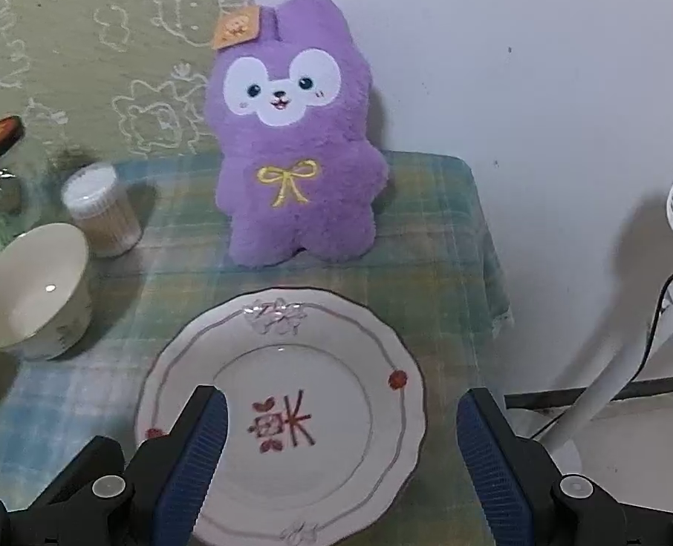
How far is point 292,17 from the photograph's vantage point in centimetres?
32.8

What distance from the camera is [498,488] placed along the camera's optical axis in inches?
3.28

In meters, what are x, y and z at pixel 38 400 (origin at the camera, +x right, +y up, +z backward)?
(-0.240, -0.101, -0.302)

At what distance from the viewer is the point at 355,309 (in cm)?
29.6

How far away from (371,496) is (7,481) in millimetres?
275

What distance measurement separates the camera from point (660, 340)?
0.43 m

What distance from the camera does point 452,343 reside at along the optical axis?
0.31 m

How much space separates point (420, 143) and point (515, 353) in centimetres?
47.8

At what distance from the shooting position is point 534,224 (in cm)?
53.1

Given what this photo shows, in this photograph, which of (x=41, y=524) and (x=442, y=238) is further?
(x=442, y=238)

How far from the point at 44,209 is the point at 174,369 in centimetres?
23.3

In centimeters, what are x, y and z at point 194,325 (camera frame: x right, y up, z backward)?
(-9.6, -3.5, -29.8)

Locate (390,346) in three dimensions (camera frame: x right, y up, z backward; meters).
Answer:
(0.033, -0.045, -0.277)

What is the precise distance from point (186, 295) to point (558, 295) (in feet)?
1.76

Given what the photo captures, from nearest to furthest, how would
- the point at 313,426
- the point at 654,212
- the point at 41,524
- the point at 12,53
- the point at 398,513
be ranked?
the point at 41,524, the point at 398,513, the point at 313,426, the point at 12,53, the point at 654,212

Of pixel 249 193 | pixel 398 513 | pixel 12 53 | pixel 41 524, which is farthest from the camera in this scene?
pixel 12 53

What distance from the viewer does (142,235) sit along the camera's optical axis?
1.358 feet

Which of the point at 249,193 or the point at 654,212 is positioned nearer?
the point at 249,193

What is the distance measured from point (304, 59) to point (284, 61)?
1.5cm

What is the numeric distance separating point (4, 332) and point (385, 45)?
413 millimetres

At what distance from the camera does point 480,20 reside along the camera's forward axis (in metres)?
0.35

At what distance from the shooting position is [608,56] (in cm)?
35.4

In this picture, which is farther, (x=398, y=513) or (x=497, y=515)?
(x=398, y=513)
